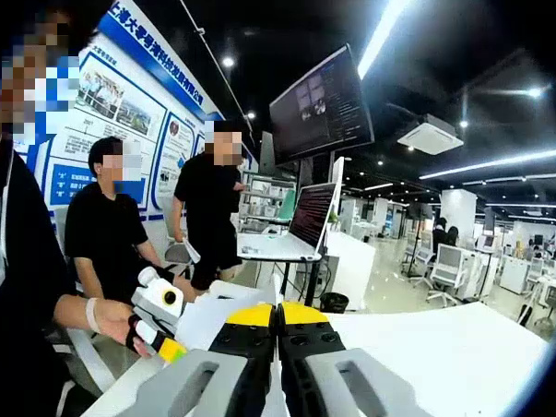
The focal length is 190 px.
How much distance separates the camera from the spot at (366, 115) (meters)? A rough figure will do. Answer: Roughly 0.47 meters from the viewpoint.
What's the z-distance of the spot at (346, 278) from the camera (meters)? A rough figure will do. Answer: About 1.83 meters.
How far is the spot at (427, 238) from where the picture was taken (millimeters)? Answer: Around 2641 millimeters.
